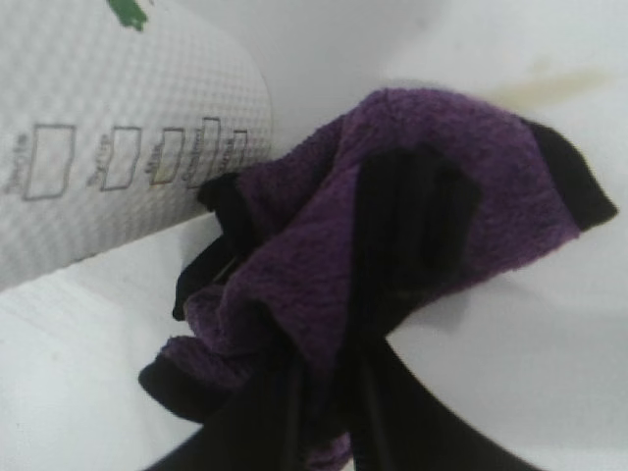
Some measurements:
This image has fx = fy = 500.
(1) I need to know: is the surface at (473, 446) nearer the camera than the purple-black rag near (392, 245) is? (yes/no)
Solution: yes
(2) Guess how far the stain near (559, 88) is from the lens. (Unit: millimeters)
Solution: 111
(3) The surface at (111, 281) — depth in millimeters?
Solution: 172
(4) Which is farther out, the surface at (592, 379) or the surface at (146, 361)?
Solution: surface at (146, 361)
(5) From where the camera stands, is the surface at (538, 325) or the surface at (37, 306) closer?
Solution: surface at (538, 325)
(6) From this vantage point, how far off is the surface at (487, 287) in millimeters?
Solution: 121
